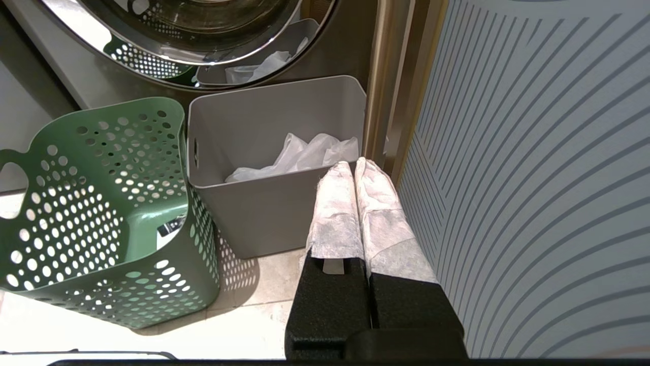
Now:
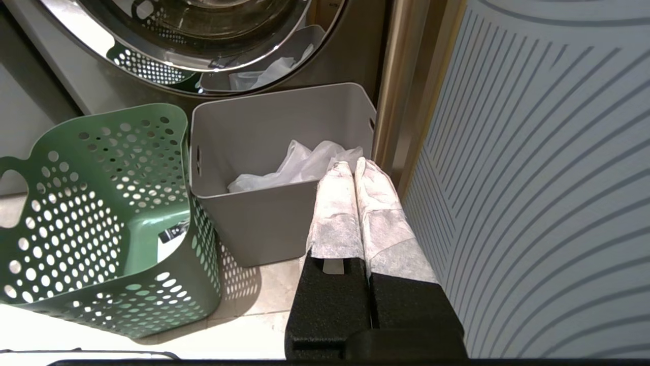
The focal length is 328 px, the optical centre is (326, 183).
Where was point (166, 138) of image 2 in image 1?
[164, 131]
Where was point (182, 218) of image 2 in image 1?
[180, 212]
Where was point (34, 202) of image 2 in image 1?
[34, 195]
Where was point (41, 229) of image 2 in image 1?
[42, 220]
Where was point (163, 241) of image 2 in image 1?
[162, 234]
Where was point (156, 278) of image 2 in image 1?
[155, 266]
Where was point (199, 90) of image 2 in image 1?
[195, 84]
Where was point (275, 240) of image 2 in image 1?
[273, 230]
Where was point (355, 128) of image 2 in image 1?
[349, 120]
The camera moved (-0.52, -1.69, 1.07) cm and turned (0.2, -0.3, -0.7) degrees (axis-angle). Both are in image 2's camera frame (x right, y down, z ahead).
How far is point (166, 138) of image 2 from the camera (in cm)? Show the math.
Same point in image 1: (164, 131)
Lens distortion: small
Without the rotation = (164, 131) rotated by (-0.2, 0.3, 0.7) degrees = (167, 130)
Shift in y = 130 - 138 = -8 px, too small to triangulate
Estimated depth ≈ 72.3 cm
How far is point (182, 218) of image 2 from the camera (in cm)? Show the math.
Same point in image 1: (180, 212)
Lens distortion: small
Without the rotation = (180, 212) rotated by (-0.2, 0.3, 0.7) degrees = (182, 211)
Shift in y = 211 - 218 = -7 px, too small to triangulate
Estimated depth ≈ 84.8 cm
